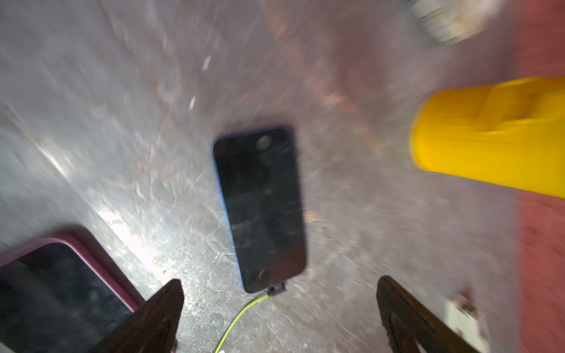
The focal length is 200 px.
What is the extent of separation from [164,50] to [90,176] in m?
0.10

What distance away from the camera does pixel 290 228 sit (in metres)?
0.20

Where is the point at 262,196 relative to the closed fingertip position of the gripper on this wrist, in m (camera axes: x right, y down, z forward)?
(-0.017, -0.032, 0.084)

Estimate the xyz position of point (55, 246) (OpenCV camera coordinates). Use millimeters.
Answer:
(-153, 46, 134)

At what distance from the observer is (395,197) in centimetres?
24.7

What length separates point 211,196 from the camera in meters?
0.17

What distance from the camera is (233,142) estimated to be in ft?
0.53

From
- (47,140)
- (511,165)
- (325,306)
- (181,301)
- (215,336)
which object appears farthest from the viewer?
(325,306)

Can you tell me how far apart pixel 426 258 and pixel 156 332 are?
0.35 meters

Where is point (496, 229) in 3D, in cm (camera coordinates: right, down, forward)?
(38.0, 9.0, 34.7)

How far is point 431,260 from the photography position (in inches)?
11.86

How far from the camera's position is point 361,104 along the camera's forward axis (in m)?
0.20

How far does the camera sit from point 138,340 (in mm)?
67

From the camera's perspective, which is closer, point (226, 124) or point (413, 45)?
point (226, 124)

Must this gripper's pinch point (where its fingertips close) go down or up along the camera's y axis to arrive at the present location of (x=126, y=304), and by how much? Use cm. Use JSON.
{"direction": "down", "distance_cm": 4.7}

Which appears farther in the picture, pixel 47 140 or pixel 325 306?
pixel 325 306

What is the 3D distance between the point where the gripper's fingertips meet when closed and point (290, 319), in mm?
173

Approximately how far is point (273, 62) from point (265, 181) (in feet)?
0.31

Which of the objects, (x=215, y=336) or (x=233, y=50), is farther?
(x=215, y=336)

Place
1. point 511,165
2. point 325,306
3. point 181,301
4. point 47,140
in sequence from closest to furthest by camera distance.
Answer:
point 181,301 → point 47,140 → point 511,165 → point 325,306

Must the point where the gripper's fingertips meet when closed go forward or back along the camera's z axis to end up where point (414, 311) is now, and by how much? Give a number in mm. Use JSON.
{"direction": "back", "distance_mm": 24}

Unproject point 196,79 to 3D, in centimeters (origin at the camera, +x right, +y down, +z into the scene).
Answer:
(-6.4, -6.8, 15.0)

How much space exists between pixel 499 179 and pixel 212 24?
0.896 ft

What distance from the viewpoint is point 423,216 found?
27.3 centimetres

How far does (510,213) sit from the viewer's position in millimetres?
350

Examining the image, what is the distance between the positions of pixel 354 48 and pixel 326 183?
124 mm

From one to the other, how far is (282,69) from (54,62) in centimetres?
15.1
